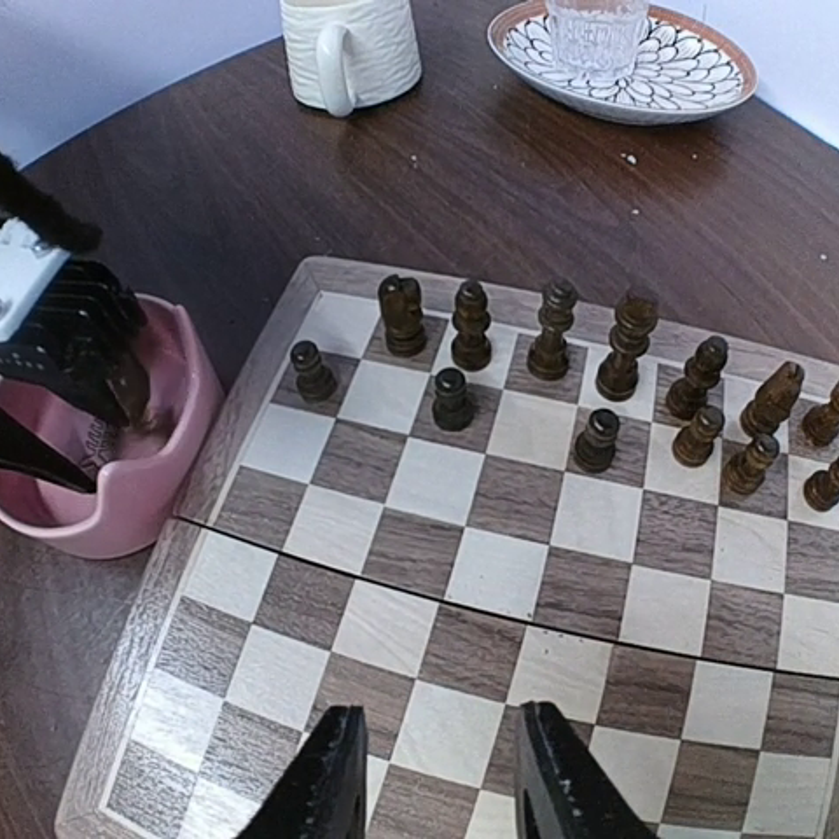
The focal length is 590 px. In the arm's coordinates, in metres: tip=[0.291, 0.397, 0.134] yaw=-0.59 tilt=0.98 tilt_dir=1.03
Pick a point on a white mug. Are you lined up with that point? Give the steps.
White mug: pixel (350, 48)
Going straight down, the gripper lands at: (461, 741)
Gap right in the picture ~ -0.057 m
Gap up in the picture ~ 0.394 m
Picture right, in the arm's axes = (cos(yaw), sin(yaw)) = (cos(-0.59), sin(-0.59)) = (0.831, -0.556)
Picture up, in the arm's axes = (-sin(yaw), cos(yaw)) = (0.556, 0.831)
Move = gap right * picture right + gap up * picture up = -0.057 * (0.831, -0.556) + 0.394 * (0.556, 0.831) = (0.172, 0.359) m
Goal = tip + move = (0.291, 0.397) + (0.172, 0.359) = (0.463, 0.756) m
Distance to move = sqrt(0.172**2 + 0.359**2) = 0.398 m
Lined up (within 0.02 m)? 0.398 >= 0.02, so no
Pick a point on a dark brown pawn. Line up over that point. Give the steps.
Dark brown pawn: pixel (686, 397)
Going straight down, the gripper lands at: (461, 741)
Gap right in the picture ~ 0.093 m
Gap up in the picture ~ 0.119 m
Picture right, in the arm's axes = (cos(yaw), sin(yaw)) = (cos(-0.59), sin(-0.59)) = (0.831, -0.556)
Picture up, in the arm's axes = (-sin(yaw), cos(yaw)) = (0.556, 0.831)
Move = gap right * picture right + gap up * picture up = 0.093 * (0.831, -0.556) + 0.119 * (0.556, 0.831) = (0.143, 0.047) m
Goal = tip + move = (0.291, 0.397) + (0.143, 0.047) = (0.434, 0.444) m
Distance to move = sqrt(0.143**2 + 0.047**2) = 0.151 m
Lined up before the move (within 0.02 m)? 0.151 >= 0.02, so no
